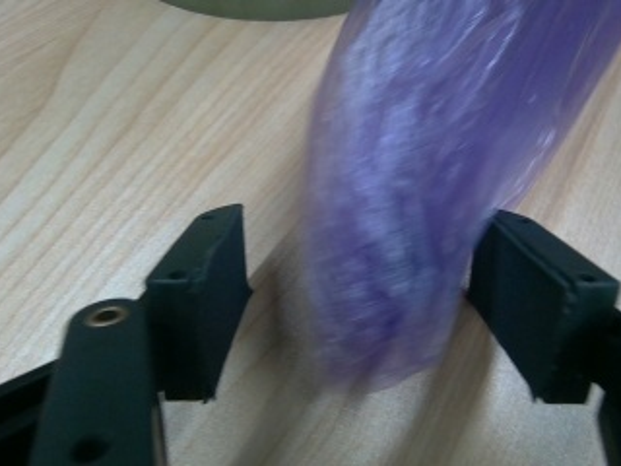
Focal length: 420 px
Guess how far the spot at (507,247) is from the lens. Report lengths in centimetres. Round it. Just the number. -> 8
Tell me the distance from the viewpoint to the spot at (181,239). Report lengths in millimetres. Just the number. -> 81
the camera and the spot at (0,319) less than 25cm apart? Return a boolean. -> True
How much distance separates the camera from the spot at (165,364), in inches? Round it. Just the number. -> 3
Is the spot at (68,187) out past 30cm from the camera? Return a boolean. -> False
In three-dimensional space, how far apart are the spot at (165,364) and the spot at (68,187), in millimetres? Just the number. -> 79
